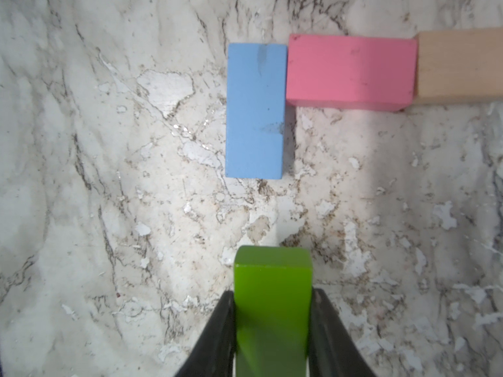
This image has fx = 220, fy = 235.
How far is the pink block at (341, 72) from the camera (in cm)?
10.7
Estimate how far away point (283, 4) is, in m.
0.118
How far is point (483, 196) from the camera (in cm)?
12.3
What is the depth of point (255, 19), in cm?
11.9
